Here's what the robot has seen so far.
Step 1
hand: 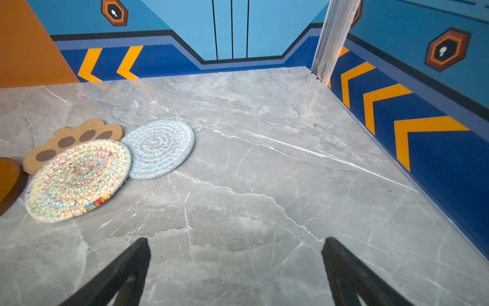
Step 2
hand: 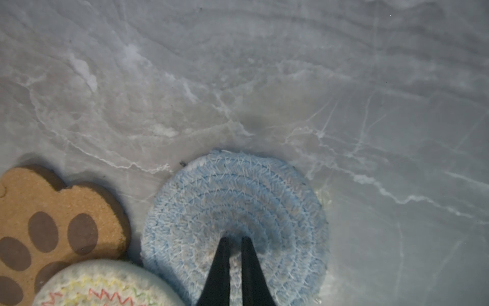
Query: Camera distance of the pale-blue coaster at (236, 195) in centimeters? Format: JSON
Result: {"estimate_cm": 9.5}
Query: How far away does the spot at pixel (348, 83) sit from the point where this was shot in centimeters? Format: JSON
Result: {"estimate_cm": 9.2}
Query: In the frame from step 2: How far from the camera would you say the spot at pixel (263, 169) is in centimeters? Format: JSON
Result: {"estimate_cm": 9.4}
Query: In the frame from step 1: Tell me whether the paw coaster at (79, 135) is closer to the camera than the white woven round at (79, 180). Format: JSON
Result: {"estimate": false}
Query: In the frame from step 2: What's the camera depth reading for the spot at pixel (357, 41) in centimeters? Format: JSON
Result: {"estimate_cm": 9.0}
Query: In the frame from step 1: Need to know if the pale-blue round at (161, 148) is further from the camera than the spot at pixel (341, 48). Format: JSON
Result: {"estimate": false}
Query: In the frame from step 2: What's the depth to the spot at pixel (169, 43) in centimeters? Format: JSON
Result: {"estimate_cm": 9.6}
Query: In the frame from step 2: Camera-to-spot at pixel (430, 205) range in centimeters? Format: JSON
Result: {"estimate_cm": 9.5}
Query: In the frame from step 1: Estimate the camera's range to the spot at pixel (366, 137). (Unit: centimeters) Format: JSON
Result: {"estimate_cm": 26.7}
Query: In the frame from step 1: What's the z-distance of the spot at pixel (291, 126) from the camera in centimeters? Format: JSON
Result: {"estimate_cm": 28.3}
